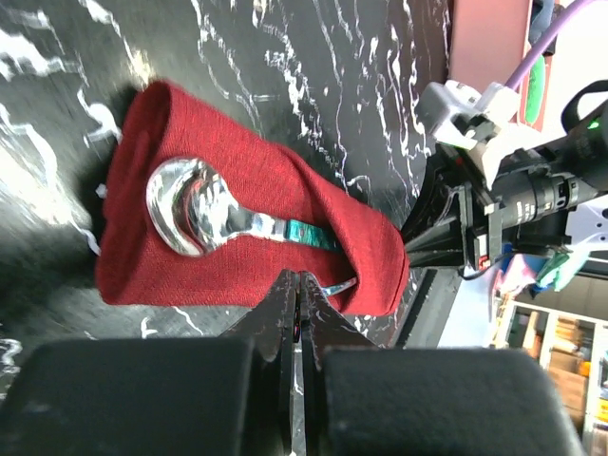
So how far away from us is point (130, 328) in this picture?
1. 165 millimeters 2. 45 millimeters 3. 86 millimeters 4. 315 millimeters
1

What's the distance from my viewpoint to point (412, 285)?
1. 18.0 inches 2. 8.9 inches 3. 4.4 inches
1

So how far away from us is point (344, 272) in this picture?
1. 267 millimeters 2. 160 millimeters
1

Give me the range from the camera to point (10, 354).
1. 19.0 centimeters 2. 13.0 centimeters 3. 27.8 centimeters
2

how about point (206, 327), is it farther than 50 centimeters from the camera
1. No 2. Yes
1

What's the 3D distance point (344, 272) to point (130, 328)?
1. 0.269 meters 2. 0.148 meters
2

